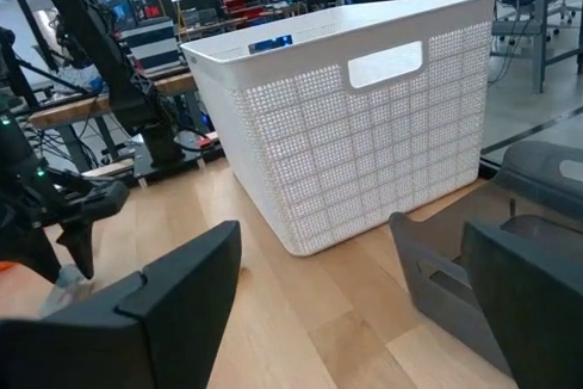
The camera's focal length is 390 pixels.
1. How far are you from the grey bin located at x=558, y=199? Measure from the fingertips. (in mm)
About 368 mm
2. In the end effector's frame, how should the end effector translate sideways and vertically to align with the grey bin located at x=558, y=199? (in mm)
Right: 233 mm, down: 109 mm
